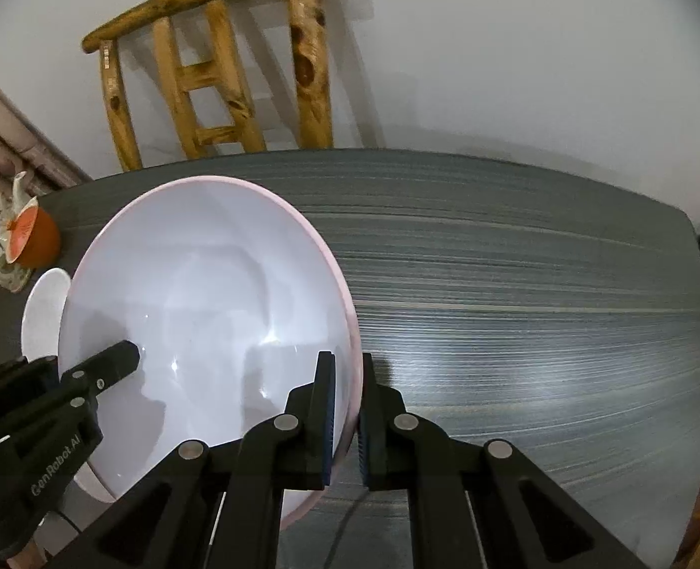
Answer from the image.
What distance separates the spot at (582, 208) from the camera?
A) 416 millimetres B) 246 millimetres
B
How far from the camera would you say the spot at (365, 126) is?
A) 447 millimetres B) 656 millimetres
A
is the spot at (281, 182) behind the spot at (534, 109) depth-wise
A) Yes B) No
B
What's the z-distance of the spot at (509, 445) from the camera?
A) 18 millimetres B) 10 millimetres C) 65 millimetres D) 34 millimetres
C
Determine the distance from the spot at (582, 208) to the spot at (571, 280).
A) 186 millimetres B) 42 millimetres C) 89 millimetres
C
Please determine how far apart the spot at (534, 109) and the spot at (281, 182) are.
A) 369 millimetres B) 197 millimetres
A
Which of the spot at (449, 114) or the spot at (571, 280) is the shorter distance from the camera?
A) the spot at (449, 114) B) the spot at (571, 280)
B
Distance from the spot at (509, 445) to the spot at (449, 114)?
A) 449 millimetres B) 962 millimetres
A
